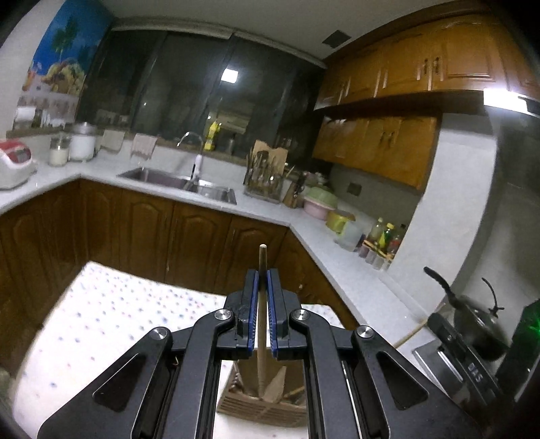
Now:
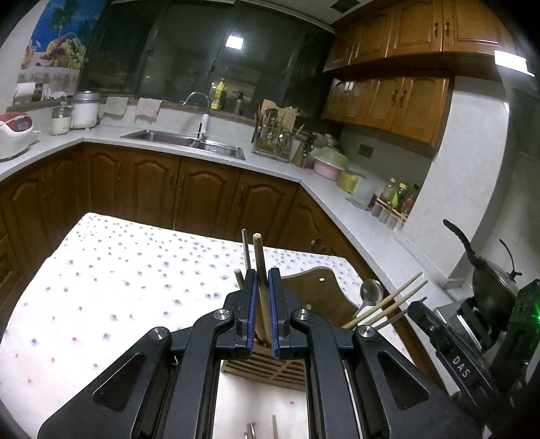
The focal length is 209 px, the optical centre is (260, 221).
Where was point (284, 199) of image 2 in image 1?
[273, 243]
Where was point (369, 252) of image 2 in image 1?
[352, 300]
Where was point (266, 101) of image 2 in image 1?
[258, 142]
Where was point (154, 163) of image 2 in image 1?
[149, 204]
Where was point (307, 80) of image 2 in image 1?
[298, 119]
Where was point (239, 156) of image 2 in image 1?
[231, 199]
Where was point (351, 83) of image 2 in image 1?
[341, 122]
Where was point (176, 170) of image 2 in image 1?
[170, 212]
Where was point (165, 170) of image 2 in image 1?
[159, 212]
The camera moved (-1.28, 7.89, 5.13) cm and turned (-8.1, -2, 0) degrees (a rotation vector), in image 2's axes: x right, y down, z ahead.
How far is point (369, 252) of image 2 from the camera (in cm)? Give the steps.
Same point in image 1: (352, 300)
Lens distortion: too large to triangulate
Depth ≈ 59.7 cm
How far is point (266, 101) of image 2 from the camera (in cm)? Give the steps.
Same point in image 1: (258, 142)
Lens distortion: too large to triangulate
Depth ≈ 137.5 cm
